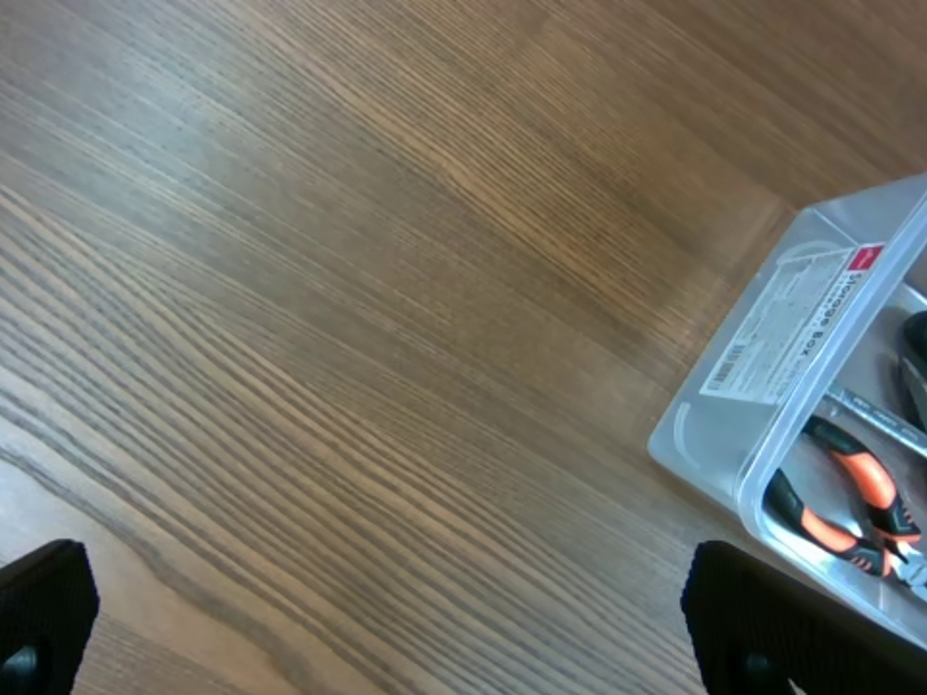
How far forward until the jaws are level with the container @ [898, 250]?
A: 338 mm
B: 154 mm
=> B
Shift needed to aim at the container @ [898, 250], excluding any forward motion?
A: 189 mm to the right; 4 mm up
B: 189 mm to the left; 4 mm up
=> A
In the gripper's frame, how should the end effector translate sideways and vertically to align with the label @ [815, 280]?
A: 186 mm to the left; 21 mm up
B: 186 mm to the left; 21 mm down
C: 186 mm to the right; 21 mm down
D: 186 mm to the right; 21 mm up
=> C
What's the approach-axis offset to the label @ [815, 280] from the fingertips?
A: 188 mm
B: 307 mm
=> A
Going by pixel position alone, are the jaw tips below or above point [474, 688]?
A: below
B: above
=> B
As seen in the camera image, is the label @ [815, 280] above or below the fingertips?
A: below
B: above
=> B
